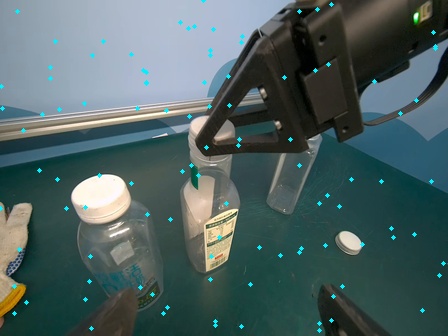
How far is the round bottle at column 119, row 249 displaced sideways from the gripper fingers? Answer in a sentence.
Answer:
My estimate is 85 millimetres left.
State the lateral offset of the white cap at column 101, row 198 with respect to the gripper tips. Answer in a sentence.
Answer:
That's 89 millimetres left.
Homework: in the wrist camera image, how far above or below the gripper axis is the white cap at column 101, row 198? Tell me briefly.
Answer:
19 millimetres up in the wrist view.
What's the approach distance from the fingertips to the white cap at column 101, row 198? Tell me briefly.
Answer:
Around 52 millimetres to go.
